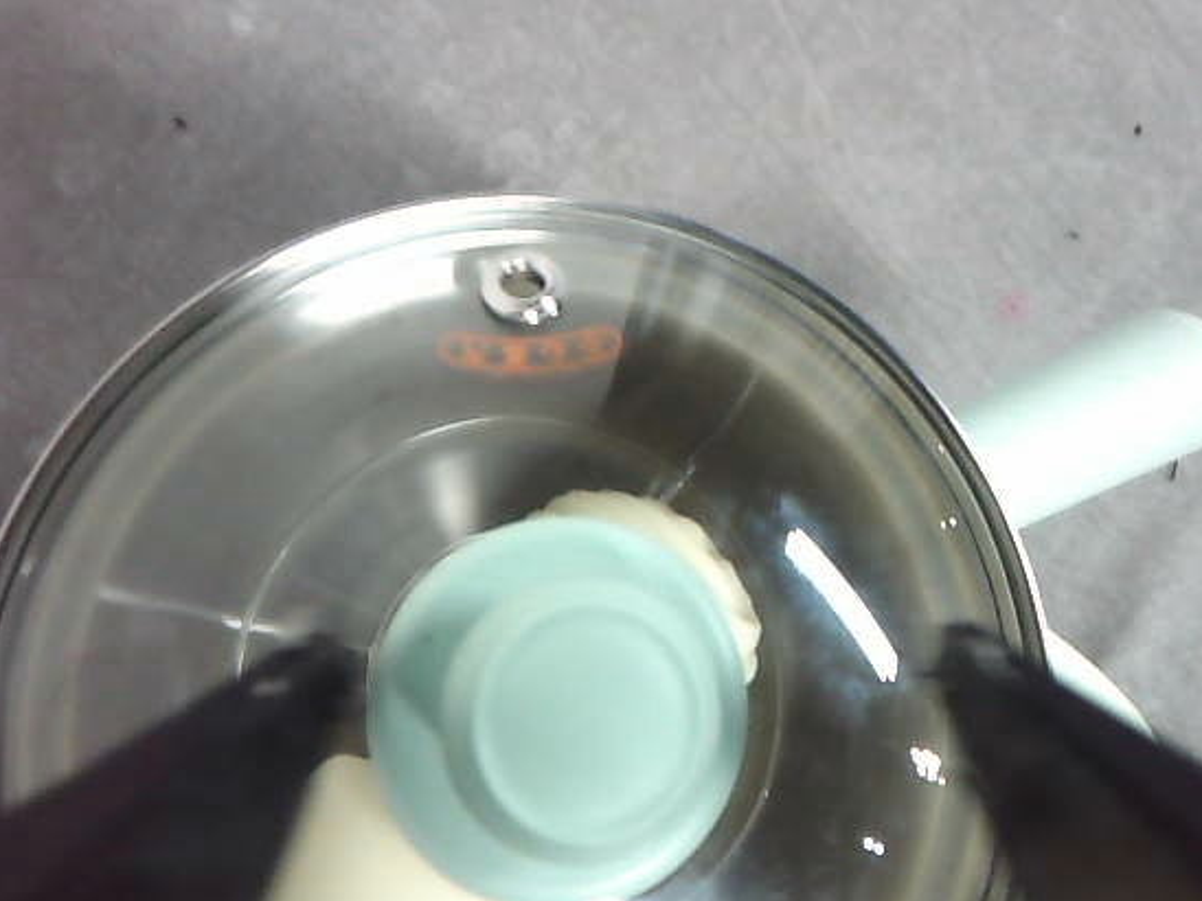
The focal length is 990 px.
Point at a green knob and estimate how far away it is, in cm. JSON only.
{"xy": [571, 706], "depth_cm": 10.5}
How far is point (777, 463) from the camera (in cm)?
17.7
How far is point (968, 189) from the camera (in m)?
0.345
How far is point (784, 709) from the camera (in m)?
0.187
